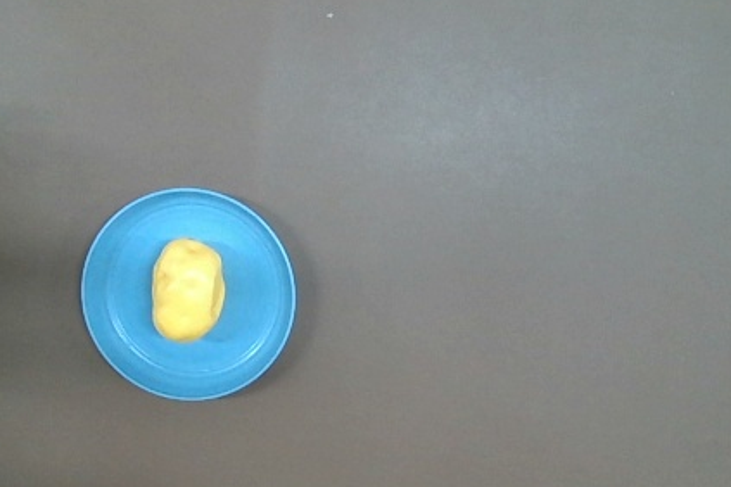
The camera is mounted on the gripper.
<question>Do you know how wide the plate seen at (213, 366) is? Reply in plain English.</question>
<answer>0.199 meters, roughly.</answer>
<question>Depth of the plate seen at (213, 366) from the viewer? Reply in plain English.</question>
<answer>0.644 meters or so.</answer>
